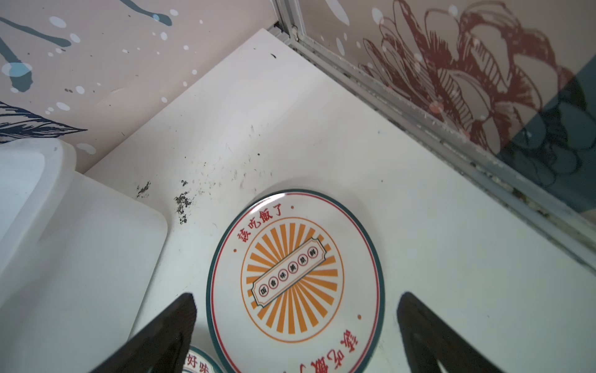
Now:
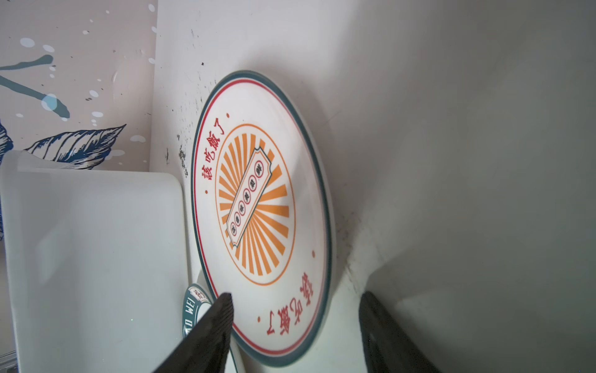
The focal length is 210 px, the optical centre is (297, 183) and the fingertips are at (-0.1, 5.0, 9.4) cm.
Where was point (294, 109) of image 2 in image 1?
[365, 232]
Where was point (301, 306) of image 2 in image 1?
[342, 354]
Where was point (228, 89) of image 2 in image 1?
[305, 196]
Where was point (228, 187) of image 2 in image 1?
[268, 255]
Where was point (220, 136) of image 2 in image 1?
[274, 215]
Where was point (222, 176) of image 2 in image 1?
[261, 244]
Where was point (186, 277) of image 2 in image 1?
[129, 333]
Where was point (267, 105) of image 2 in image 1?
[339, 220]
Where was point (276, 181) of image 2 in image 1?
[329, 265]
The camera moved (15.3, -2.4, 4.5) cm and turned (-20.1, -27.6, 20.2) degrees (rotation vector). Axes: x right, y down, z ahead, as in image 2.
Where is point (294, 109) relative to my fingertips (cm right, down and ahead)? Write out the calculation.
Match in image 1: (365, 232)
Lens distortion: small
Corrected for the turn = (365, 232) rotated by (20.1, 27.6, -20.2) degrees = (514, 102)
Shift in x = 514 − 294 = 220 px
Pixels from centre = 514 − 297 = 217 px
Depth = (focal length × move right − pixels from centre × move ahead) / shift = (210 × 15.3 − 217 × 4.5) / 220 = (3213 − 976.5) / 220 = 2236.5 / 220 = 10.2 cm
Right of the camera ≈ -0.1 cm
Down from the camera ≈ -3.3 cm
Offset = (right, down, depth) − fingertips = (-0.1, -3.3, 10.2) − (-0.1, 5.0, 9.4) = (0.0, -8.3, 0.8) cm
Between the fingers? no
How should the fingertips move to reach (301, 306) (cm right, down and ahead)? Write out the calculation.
Match in image 1: (342, 354)
Lens distortion: small
Corrected for the turn = (342, 354) rotated by (20.1, 27.6, -20.2) degrees = (501, 243)
Shift in x = 501 − 301 = 200 px
Pixels from centre = 501 − 297 = 204 px
Depth = (focal length × move right − pixels from centre × move ahead) / shift = (210 × 15.3 − 204 × 4.5) / 200 = (3213 − 918) / 200 = 2295 / 200 = 11.5 cm
Right of the camera ≈ 0.2 cm
Down from the camera ≈ 6.4 cm
Offset = (right, down, depth) − fingertips = (0.2, 6.4, 11.5) − (-0.1, 5.0, 9.4) = (0.3, 1.4, 2.1) cm
Between the fingers? no
